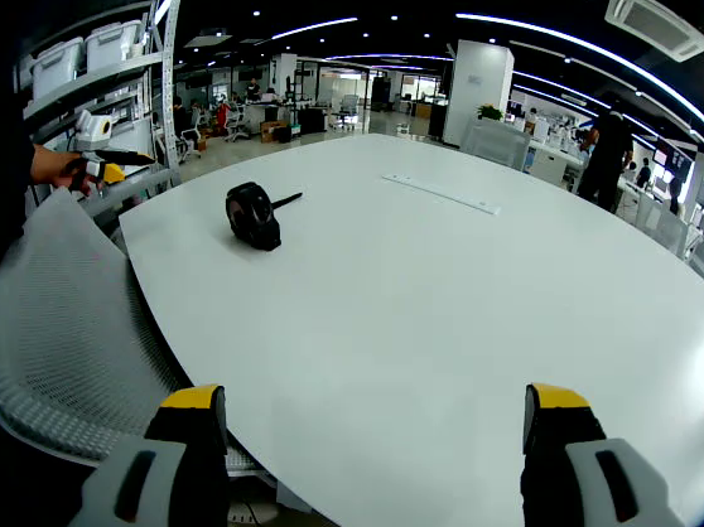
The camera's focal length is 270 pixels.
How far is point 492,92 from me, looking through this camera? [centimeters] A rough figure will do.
407
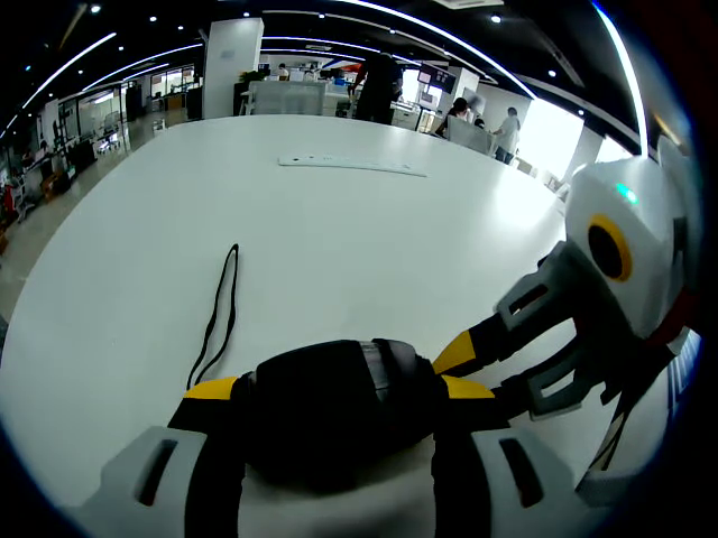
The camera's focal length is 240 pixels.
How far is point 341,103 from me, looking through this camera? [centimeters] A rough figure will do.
245
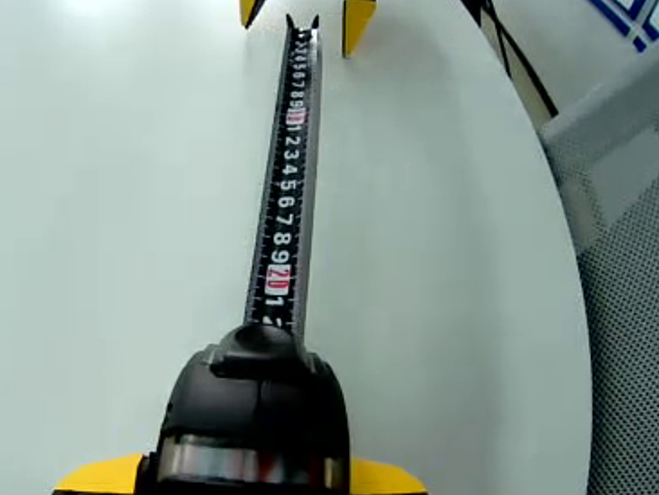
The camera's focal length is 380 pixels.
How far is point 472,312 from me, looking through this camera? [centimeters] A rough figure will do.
18
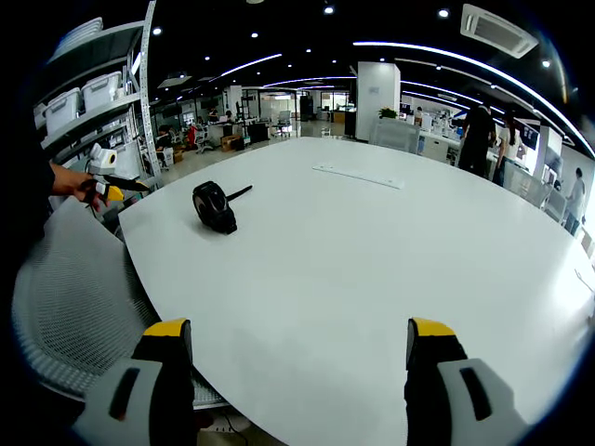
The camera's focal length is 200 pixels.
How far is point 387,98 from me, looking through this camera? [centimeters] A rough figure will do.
417
